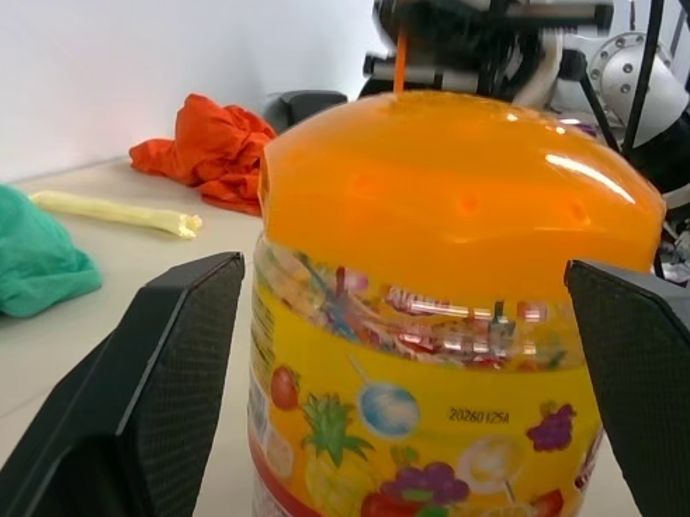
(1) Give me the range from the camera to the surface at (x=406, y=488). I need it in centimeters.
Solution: ~14.4 centimeters
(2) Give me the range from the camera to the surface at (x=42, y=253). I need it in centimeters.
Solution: ~43.2 centimeters
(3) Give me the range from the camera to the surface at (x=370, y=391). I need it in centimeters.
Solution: ~14.0 centimeters
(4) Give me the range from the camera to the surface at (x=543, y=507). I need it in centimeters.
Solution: ~15.0 centimeters
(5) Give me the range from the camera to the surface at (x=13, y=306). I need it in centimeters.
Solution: ~40.5 centimeters
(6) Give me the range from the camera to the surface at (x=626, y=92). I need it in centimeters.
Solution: ~30.8 centimeters
